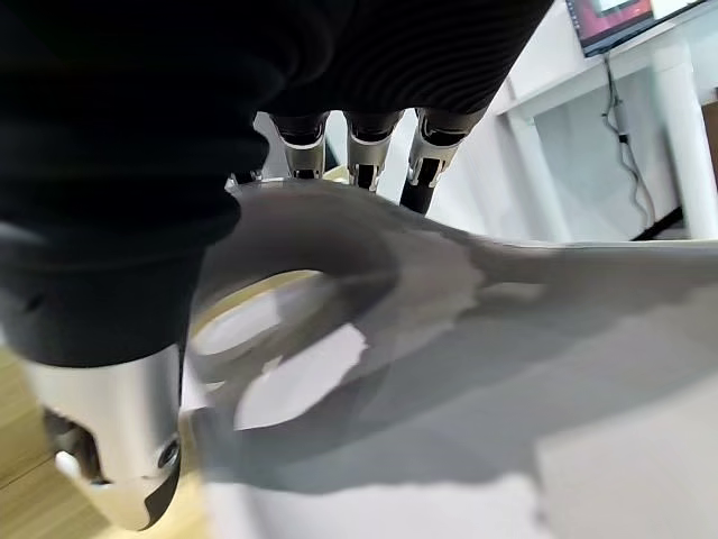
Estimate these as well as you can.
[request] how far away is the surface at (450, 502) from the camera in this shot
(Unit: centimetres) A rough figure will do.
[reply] 10 cm
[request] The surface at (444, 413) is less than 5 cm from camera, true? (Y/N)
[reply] N
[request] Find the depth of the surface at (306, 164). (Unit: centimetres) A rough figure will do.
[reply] 13 cm
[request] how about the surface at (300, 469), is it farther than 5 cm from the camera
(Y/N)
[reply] Y
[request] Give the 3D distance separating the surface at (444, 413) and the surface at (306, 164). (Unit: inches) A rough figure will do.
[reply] 4 in
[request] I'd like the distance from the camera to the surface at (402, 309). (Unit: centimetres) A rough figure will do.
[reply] 15 cm
